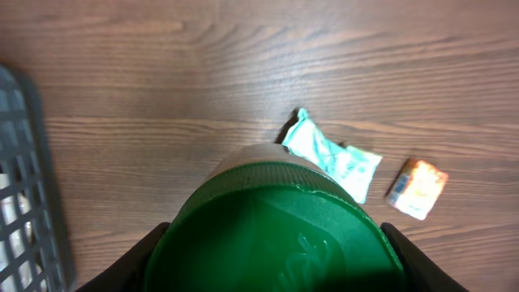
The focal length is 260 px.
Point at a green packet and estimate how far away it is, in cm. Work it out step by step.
Location: (349, 163)
Endpoints: (288, 129), (370, 180)
Apparent span = √((370 − 288)² + (180 − 129)²) = 97 px
True span ≈ 13.3 cm
Distance from the camera = focal length × true span / apparent span = 260 × 13.3 / 97 = 35.6 cm
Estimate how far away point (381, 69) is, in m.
0.359
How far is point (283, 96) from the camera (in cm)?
35.5
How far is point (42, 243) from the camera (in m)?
0.304
